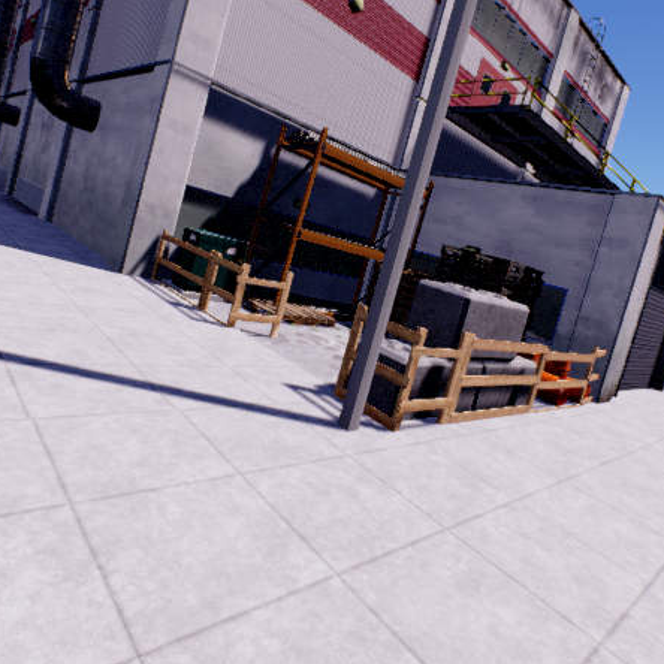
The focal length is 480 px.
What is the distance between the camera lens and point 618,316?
34.7 feet

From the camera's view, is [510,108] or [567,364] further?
[510,108]

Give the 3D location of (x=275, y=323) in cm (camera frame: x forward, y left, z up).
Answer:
(960, 108, 21)

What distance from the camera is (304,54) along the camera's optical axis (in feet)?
40.4

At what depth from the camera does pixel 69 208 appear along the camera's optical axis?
15566 mm

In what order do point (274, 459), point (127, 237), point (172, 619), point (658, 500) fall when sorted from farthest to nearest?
point (127, 237), point (658, 500), point (274, 459), point (172, 619)

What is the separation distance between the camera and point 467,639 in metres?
3.04

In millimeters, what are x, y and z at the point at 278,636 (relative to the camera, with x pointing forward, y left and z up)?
(2752, 264, -1571)

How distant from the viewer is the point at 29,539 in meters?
2.98

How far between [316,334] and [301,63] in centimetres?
747

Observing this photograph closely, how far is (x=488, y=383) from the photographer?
7221 millimetres

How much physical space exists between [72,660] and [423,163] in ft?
15.6

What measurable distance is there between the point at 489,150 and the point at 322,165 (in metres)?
9.05

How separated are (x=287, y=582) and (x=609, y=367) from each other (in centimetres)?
1019

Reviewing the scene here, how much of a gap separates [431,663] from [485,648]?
413 millimetres

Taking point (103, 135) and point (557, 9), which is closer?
point (103, 135)

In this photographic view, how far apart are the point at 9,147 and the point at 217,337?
24447 millimetres

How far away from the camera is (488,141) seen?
1830 centimetres

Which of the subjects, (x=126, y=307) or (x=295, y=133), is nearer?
(x=126, y=307)

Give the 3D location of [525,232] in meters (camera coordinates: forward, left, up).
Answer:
(12.49, -5.30, 2.73)

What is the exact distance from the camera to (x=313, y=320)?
1182 cm

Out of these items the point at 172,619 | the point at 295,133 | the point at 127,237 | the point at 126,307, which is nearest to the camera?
the point at 172,619

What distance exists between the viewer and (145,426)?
4.57m
